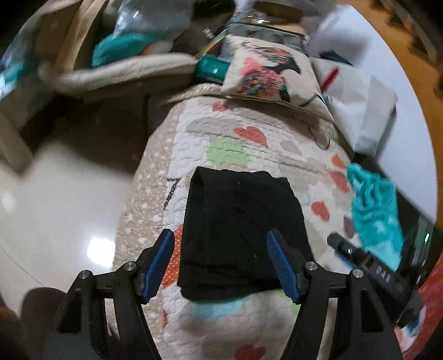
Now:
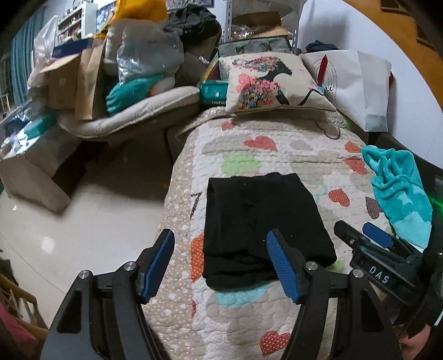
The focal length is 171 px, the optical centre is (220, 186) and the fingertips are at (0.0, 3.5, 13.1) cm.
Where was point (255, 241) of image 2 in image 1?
[243, 252]
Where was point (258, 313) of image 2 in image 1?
[235, 326]
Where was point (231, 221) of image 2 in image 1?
[220, 227]
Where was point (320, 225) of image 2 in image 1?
[304, 237]
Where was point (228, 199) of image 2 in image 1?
[219, 199]
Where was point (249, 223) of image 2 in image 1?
[239, 228]
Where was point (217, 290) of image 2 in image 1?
[192, 300]
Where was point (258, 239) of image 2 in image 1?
[246, 250]
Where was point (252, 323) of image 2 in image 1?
[229, 337]
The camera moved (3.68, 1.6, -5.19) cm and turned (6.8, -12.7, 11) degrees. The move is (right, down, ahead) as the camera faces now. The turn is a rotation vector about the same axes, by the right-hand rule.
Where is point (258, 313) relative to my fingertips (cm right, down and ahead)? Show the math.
Match in image 1: (235, 326)
Lens distortion: too large to triangulate
Estimated depth ≈ 18.5 cm
Right of the camera ≈ 5.3 cm
Down from the camera ≈ 17.7 cm
Offset = (right, down, depth) − fingertips = (5.3, 17.7, 18.5) − (0.0, 3.5, 13.1) = (5.3, 14.2, 5.4) cm
Between the fingers? no
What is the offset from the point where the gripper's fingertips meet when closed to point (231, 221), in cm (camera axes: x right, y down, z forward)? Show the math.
Match in image 1: (220, 227)
Lens distortion: small
With the camera's turn undone = (220, 227) rotated by (-6.8, 12.7, -11) degrees = (270, 246)
Parallax in x = 270 − 231 = 39 px
Pixels from centre = 270 − 220 = 50 px
Depth = (focal length × move right − pixels from centre × move ahead) / parallax = (171 × 3.68 − 50 × (-5.19)) / 39 = (629.28 − (-259.5)) / 39 = 888.78 / 39 = 22.8 cm
Right of the camera = (x − centre x) × depth / focal length = (231 − 220) × 22.8 / 171 = 1.5 cm
Down from the camera = (y − centre y) × depth / focal length = (221 − 186) × 22.8 / 171 = 4.7 cm
Offset = (right, down, depth) − fingertips = (1.5, 4.7, 22.8) − (0.0, 3.5, 13.1) = (1.5, 1.2, 9.7) cm
Between the fingers? no
